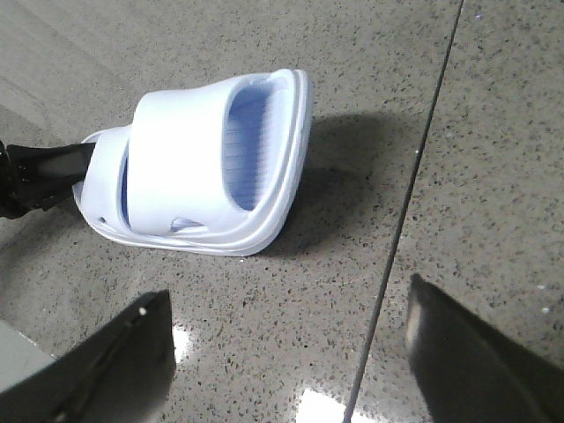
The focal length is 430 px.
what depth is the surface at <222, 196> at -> 23.7 centimetres
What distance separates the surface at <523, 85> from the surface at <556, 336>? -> 14.0 centimetres
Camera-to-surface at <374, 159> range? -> 28.5 centimetres
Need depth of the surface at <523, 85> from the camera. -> 25.3 centimetres
